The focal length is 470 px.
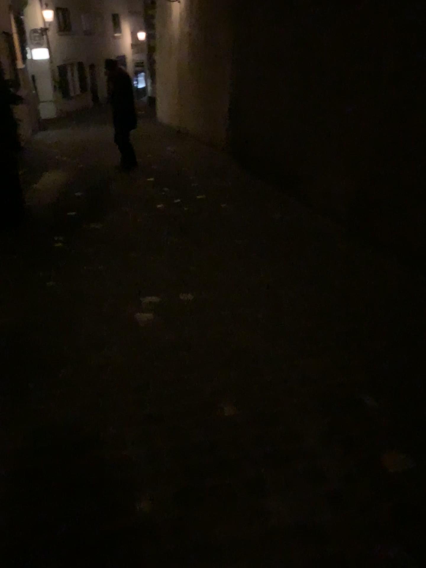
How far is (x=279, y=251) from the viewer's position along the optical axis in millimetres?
3742

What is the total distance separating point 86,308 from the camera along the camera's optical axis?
9.57ft

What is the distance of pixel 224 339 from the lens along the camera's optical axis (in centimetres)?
255

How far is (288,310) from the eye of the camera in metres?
2.82

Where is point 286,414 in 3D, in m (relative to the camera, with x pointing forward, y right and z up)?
(1.98, 0.31, -0.57)

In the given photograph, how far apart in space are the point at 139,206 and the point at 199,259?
1.57 meters

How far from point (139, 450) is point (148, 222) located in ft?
9.84

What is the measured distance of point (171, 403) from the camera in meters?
2.05

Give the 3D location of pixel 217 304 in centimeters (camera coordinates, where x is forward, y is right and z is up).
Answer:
(294, 3, -16)

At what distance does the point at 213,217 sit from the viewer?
468 cm

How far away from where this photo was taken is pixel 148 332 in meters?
2.63

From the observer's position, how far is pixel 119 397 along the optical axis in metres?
2.09

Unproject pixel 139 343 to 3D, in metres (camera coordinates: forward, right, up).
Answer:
(2.52, -0.39, -0.35)

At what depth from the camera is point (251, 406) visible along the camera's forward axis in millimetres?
2035
